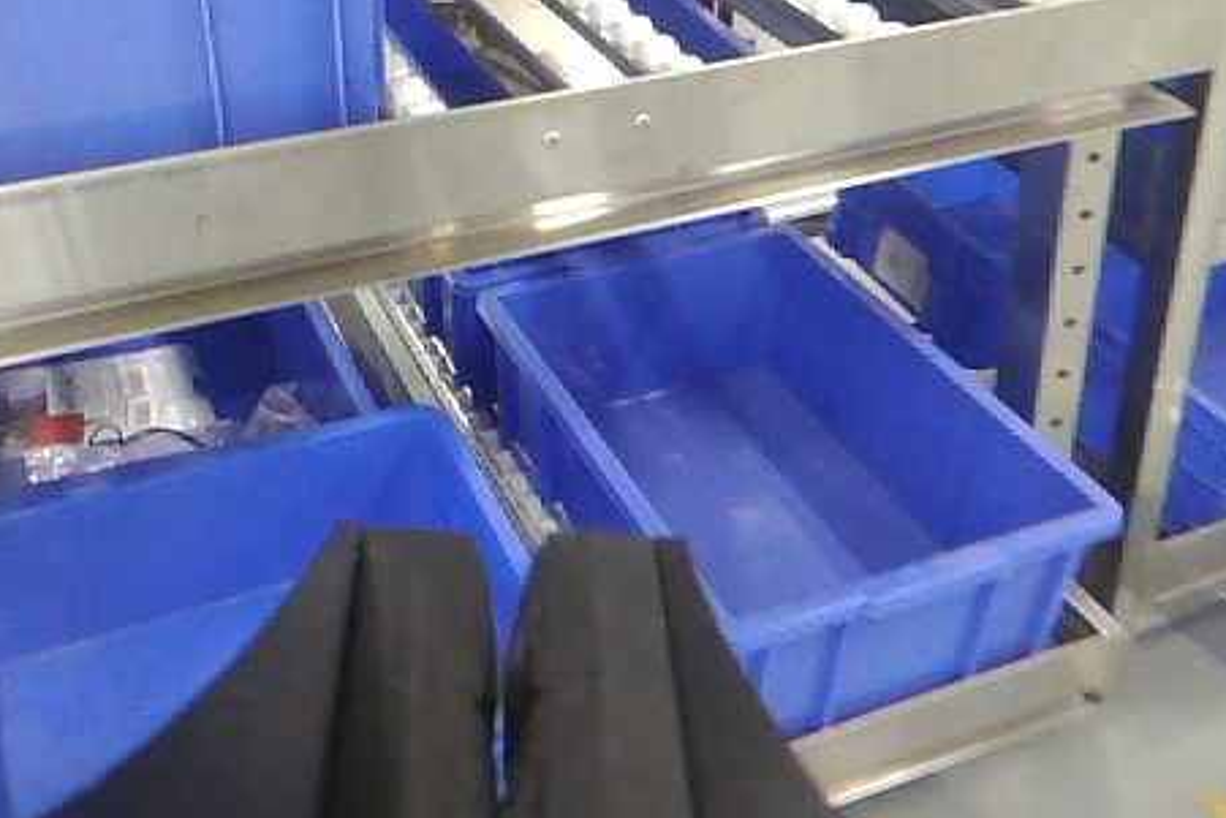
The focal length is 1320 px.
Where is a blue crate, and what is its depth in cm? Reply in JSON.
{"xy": [719, 395], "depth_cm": 136.3}
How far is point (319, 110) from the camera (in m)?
0.720
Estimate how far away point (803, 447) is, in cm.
130.3
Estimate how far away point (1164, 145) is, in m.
1.006
